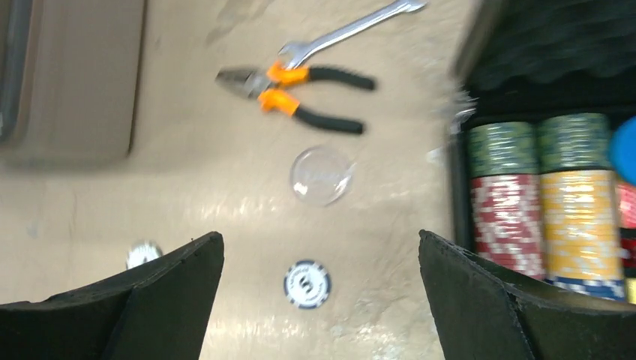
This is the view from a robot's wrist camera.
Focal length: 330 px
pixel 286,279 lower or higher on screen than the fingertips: Lower
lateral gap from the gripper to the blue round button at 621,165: Right 19 centimeters
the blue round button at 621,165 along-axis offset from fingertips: 6 centimeters
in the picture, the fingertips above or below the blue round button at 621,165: Below
